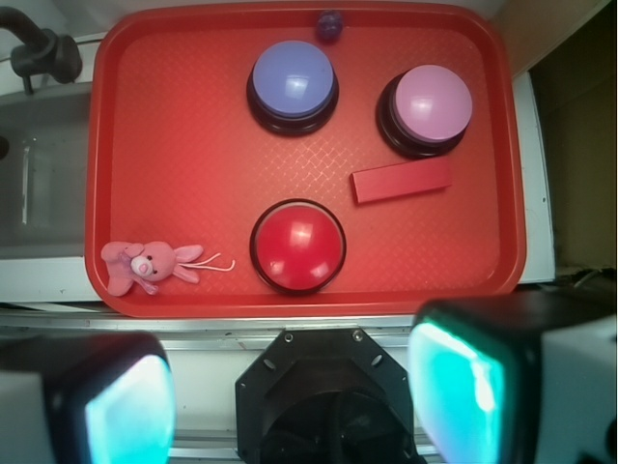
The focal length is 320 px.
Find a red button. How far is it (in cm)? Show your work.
Position in the image: (296, 242)
Opposite edges: (250, 247), (345, 247)
Span in the image = 345 − 250 = 95 px
Physical span ≈ 8.1 cm
Depth = focal length × physical span ÷ span in the image = 320 × 8.1 ÷ 95 = 27.3 cm
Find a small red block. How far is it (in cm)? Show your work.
Position in the image: (402, 181)
Opposite edges: (354, 189), (449, 171)
Span in the image = √((449 − 354)² + (189 − 171)²) = 97 px
Physical span ≈ 9.1 cm
Depth = focal length × physical span ÷ span in the image = 320 × 9.1 ÷ 97 = 30.0 cm
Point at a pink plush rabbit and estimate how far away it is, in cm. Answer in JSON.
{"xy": [146, 264], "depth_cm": 26.8}
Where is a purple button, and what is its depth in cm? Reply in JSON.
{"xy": [293, 81], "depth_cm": 27.6}
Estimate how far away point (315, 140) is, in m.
0.31
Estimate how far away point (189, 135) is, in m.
0.31
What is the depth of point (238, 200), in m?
0.30
